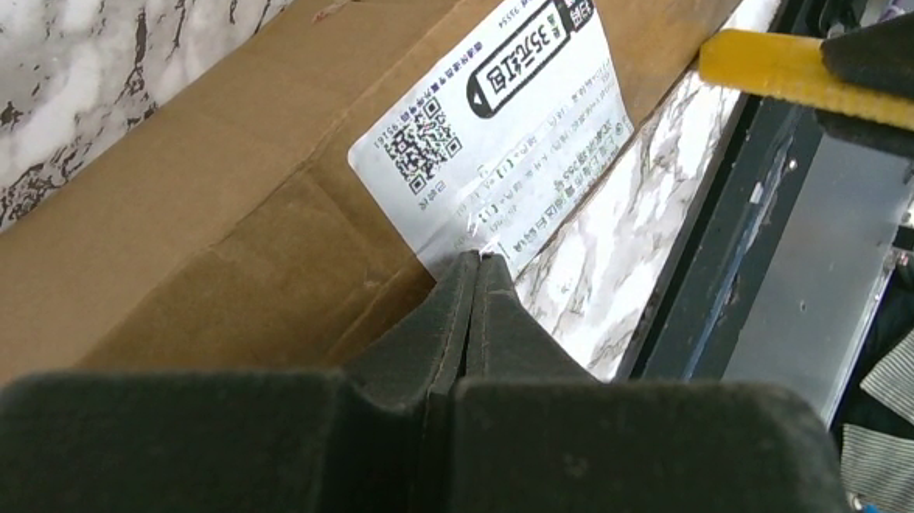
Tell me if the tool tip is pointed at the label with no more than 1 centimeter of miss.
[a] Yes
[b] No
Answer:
b
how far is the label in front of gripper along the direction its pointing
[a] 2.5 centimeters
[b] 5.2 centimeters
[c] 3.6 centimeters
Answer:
a
